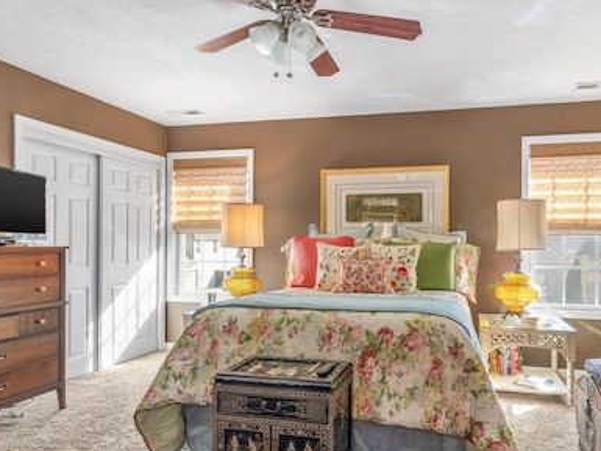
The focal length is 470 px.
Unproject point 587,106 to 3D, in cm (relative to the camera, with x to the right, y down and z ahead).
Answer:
(256, -105, 400)

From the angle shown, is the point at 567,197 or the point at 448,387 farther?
the point at 567,197

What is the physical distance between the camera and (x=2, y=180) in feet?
10.5

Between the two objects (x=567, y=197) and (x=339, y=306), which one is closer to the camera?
(x=339, y=306)

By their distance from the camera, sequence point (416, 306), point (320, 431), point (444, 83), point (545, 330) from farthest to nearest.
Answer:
1. point (444, 83)
2. point (545, 330)
3. point (416, 306)
4. point (320, 431)

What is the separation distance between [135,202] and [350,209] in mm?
2164

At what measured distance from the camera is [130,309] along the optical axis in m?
4.90

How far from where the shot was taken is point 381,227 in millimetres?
4395

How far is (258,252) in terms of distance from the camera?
16.5 ft

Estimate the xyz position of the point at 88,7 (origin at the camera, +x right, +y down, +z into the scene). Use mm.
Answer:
(-1146, -1193, 2849)

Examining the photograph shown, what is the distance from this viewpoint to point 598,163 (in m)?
3.92

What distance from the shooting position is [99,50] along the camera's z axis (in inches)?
136

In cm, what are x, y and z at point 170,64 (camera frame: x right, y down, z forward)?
(-91, -115, 365)

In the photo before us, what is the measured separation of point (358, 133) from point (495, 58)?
1700 millimetres

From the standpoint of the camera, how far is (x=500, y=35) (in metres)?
2.87

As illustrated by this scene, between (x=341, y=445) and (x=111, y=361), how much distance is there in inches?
129

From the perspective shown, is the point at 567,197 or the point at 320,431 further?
the point at 567,197

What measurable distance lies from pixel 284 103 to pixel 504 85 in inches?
76.1

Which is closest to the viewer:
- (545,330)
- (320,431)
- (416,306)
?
(320,431)

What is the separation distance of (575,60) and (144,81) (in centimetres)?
326

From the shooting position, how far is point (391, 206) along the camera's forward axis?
14.7 feet

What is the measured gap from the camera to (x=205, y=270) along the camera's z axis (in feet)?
17.6

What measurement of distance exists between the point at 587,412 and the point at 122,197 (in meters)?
4.29
